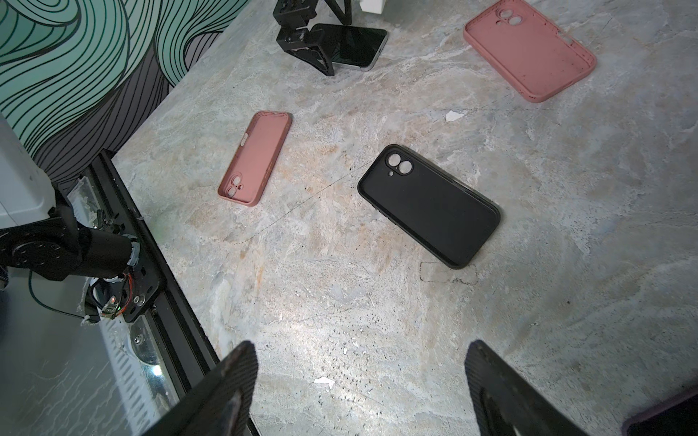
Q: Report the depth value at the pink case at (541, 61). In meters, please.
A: around 0.288 m
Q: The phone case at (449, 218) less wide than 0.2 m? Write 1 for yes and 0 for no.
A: 1
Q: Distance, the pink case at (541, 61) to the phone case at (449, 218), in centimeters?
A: around 21.0 cm
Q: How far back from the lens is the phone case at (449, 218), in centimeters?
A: around 26.4 cm
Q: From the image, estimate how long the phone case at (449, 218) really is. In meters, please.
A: around 0.152 m
